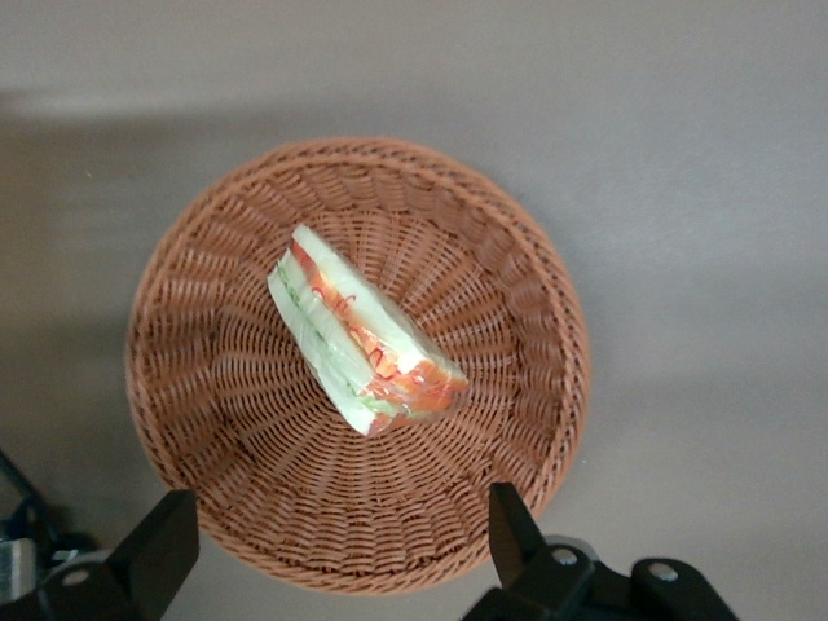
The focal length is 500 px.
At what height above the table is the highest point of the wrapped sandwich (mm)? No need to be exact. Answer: 133mm.
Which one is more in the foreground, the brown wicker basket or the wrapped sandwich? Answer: The wrapped sandwich.
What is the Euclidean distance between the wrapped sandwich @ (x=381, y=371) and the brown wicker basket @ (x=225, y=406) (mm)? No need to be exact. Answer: 181mm.
